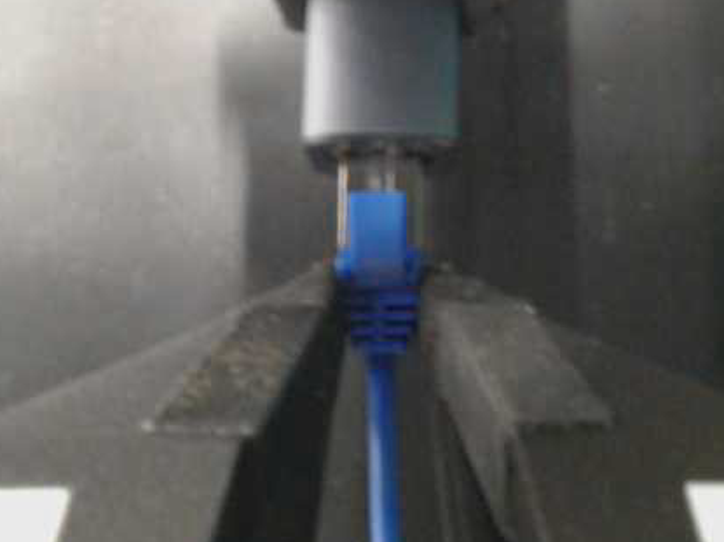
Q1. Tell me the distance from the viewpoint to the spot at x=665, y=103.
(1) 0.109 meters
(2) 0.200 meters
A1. 2

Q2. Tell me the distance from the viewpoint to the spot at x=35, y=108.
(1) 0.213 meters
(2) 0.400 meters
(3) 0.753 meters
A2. 1

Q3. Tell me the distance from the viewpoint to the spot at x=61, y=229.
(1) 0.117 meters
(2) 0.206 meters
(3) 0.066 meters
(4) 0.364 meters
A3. 2

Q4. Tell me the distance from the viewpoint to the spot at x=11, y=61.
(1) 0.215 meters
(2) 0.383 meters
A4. 1

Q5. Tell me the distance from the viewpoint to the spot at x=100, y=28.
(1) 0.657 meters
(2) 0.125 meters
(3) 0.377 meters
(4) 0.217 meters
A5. 4

